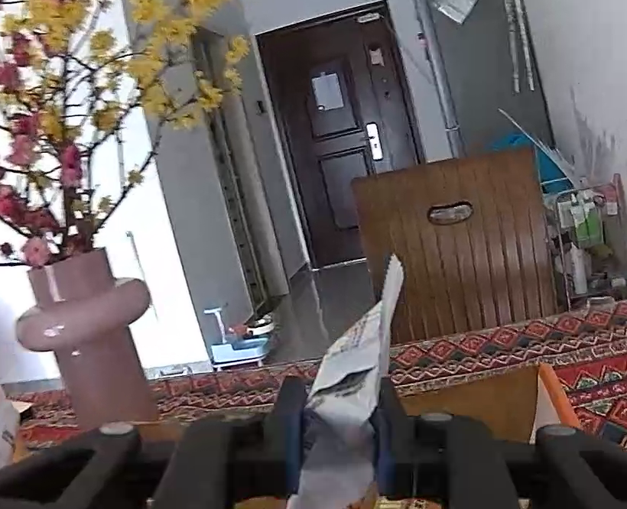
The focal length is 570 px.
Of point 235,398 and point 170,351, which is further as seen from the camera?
point 170,351

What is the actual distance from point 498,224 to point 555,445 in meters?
1.078

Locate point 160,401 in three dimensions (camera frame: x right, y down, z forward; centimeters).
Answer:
(-17.8, 17.0, 62.9)

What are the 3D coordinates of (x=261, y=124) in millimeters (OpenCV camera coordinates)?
(-412, -1022, 4415)

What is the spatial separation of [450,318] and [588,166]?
1417 millimetres

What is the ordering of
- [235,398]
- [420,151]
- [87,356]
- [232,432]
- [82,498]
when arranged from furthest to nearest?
1. [420,151]
2. [235,398]
3. [87,356]
4. [232,432]
5. [82,498]

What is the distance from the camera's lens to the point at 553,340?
1.775 feet

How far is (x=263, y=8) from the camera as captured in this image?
440.9 centimetres

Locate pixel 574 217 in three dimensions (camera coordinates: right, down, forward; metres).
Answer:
(0.886, -0.127, 1.792)

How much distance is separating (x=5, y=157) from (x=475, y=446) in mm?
449

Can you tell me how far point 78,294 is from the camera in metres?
0.514

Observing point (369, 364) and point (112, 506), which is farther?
point (369, 364)

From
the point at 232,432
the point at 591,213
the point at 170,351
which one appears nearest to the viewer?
the point at 232,432

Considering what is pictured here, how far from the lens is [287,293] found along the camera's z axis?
4.199 m

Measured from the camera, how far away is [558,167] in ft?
7.005

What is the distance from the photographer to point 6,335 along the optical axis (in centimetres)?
311.9

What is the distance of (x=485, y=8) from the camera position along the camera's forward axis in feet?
8.906

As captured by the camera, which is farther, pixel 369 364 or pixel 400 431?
pixel 369 364

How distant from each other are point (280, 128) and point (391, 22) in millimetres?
1316

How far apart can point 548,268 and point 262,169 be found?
3334 millimetres

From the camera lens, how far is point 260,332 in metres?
3.210

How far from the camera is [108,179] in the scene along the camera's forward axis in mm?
2799

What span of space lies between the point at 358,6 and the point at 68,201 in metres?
4.331
